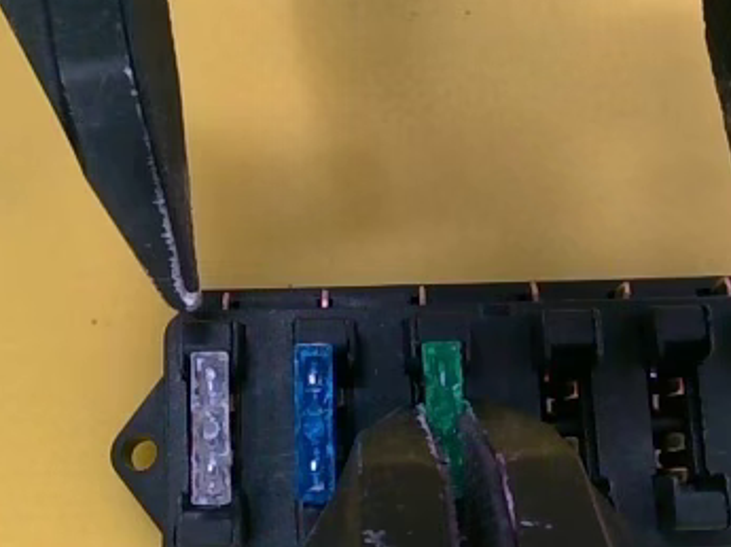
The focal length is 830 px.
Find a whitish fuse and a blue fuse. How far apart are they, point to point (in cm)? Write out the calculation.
Whitish fuse: pixel (210, 433), depth ≈ 10.3 cm
Blue fuse: pixel (314, 425), depth ≈ 10.4 cm
Gap in the image plane ≈ 1.3 cm
Depth gap = 10.4 - 10.3 = 0.1 cm
Total distance = sqrt(gap in the image plane^2 + depth gap^2) = sqrt(1.3^2 + 0.1^2) = 1.3 cm
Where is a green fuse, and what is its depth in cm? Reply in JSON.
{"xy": [439, 378], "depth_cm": 10.7}
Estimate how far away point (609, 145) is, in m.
0.138
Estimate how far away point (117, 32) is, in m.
0.088
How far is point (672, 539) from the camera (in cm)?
10.5
